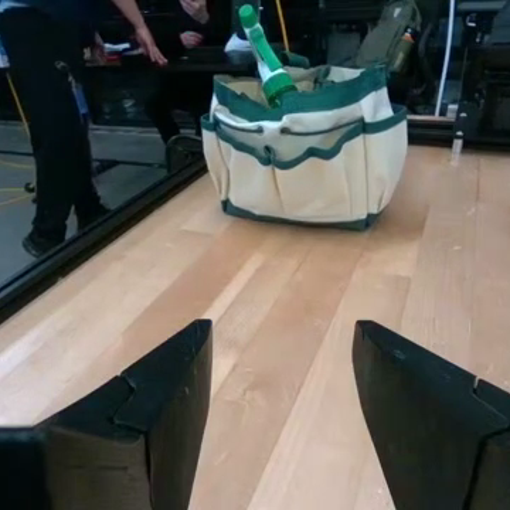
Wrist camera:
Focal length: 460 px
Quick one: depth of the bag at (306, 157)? 382 millimetres.
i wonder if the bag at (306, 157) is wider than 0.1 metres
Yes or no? Yes.
